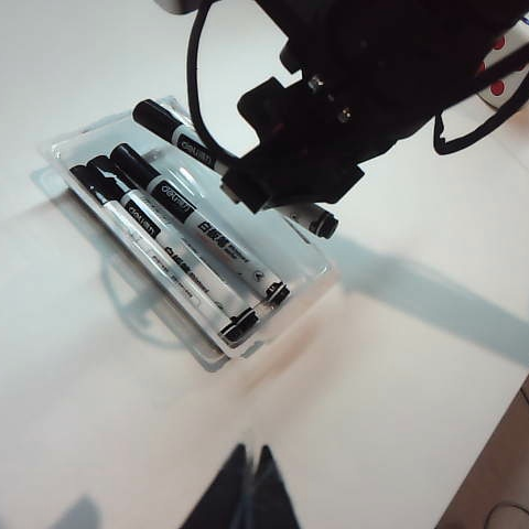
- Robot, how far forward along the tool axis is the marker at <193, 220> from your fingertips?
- 22.7 cm
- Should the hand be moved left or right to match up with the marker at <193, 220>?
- Left
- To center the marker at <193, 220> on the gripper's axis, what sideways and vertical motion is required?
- Left 6.0 cm; down 5.0 cm
